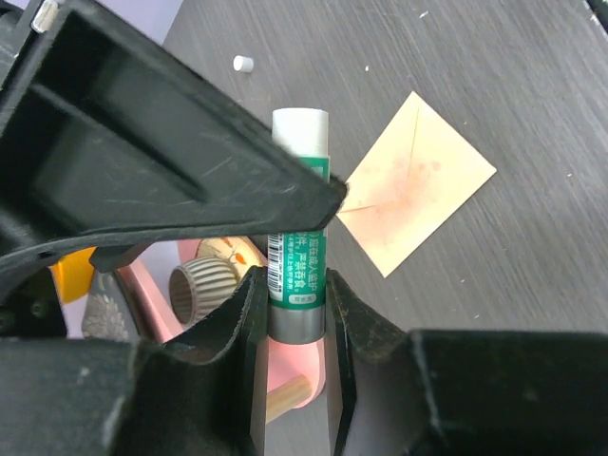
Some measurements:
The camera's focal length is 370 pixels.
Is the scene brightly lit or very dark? The scene is brightly lit.
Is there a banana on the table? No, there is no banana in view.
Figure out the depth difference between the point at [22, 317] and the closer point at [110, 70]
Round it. 0.07 meters
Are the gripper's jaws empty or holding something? The jaws are holding a green and white tube.
